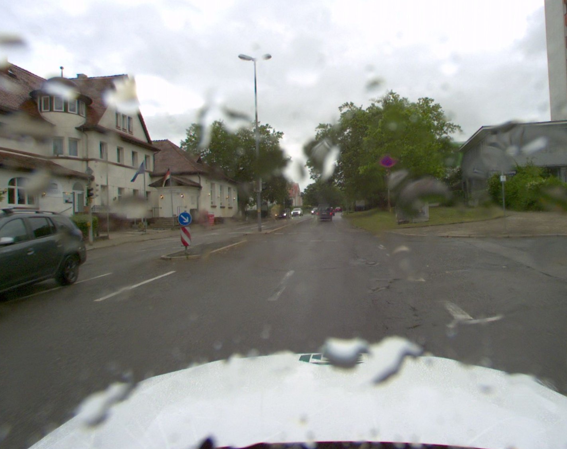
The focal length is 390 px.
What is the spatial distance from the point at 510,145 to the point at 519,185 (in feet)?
32.7

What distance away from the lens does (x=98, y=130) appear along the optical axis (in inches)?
1244

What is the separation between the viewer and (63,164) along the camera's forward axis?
3048cm

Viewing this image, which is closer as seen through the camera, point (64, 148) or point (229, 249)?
point (229, 249)

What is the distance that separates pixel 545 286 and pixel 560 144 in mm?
38504

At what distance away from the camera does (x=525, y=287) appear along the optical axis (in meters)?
6.59

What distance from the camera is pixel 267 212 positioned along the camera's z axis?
67448 mm

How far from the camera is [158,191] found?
37.4 metres

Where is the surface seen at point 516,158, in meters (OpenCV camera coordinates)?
(24.16, -6.66, 36.93)

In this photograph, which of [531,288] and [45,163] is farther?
[45,163]

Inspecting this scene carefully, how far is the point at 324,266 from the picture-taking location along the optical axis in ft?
32.9

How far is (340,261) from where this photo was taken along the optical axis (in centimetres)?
1060

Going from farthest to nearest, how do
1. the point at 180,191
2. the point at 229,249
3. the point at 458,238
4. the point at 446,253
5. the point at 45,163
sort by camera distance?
1. the point at 180,191
2. the point at 45,163
3. the point at 458,238
4. the point at 229,249
5. the point at 446,253

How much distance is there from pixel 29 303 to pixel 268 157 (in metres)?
47.4

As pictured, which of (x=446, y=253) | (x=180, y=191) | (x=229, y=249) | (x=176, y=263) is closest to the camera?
(x=446, y=253)

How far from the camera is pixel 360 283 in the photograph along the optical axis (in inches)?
301

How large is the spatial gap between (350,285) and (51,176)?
27.0m

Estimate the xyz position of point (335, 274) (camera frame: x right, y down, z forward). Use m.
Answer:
(1.25, 1.11, 8.79)

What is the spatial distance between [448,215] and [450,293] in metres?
22.2

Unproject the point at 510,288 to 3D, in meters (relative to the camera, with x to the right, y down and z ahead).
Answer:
(4.10, 1.13, 6.54)

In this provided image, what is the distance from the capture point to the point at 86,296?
290 inches

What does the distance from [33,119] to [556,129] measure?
4552cm

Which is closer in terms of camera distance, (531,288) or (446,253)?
(531,288)
